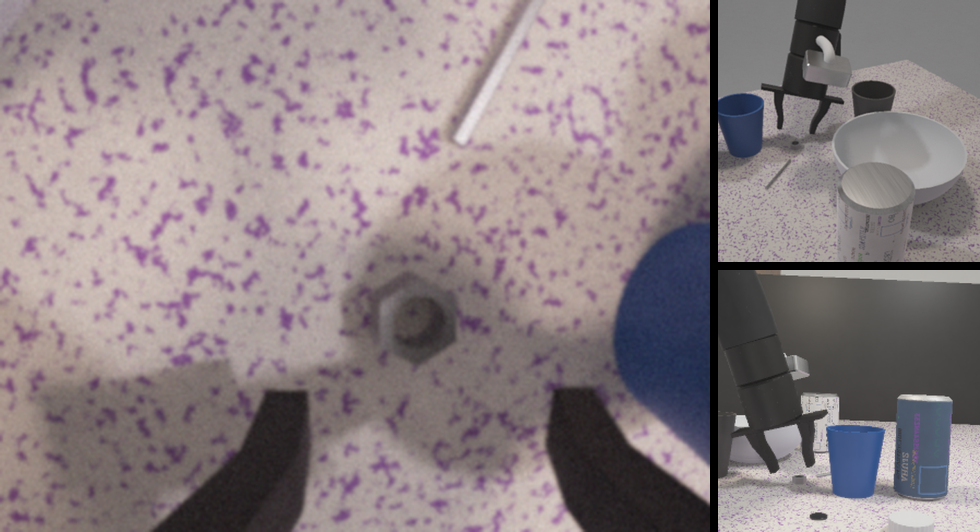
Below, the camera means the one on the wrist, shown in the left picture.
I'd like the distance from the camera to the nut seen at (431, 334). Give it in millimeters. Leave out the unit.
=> 142
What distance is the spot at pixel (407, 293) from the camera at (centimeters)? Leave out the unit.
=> 13.5
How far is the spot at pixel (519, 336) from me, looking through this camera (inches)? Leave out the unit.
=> 6.0
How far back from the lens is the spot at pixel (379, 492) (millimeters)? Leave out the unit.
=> 152
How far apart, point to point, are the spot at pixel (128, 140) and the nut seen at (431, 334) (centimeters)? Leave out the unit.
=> 7.2
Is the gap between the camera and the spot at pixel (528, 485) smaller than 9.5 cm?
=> Nope.
